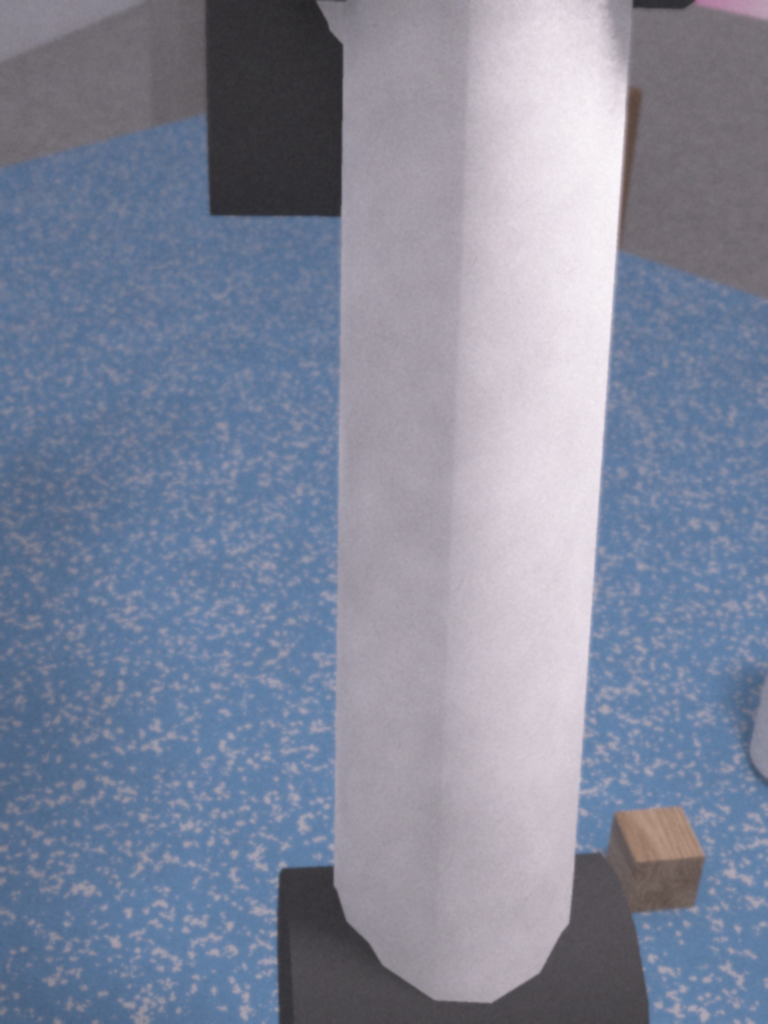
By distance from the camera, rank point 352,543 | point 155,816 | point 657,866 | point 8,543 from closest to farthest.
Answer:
1. point 352,543
2. point 657,866
3. point 155,816
4. point 8,543

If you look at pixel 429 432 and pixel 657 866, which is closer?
pixel 429 432

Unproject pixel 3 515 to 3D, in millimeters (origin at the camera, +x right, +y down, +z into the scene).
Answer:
(-259, 2, 1013)

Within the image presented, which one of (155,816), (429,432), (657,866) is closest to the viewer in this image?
(429,432)

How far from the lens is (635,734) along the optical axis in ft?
2.784

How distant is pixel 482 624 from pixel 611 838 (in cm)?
36.2

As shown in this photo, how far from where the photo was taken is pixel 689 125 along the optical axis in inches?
160.96

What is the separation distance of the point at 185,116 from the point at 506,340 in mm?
3131

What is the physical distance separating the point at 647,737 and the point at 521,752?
0.426 metres

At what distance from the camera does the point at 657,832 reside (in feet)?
2.398

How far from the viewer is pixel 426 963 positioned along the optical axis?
18.03 inches

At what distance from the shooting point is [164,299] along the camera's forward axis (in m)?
1.331

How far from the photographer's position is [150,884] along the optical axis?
0.732 metres

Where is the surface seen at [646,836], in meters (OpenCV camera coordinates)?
(0.128, 0.159, 0.728)

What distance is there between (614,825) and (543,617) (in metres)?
0.346

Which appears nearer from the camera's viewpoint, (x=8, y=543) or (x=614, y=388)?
(x=8, y=543)

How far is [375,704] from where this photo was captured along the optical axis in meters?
0.442

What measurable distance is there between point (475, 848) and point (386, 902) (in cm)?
3.5

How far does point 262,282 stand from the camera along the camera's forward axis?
54.13 inches

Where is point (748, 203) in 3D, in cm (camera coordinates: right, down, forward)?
(87.4, -73.9, 356.8)

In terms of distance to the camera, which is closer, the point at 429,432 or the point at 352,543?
the point at 429,432

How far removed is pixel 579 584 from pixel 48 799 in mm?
434

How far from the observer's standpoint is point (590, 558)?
0.439 m
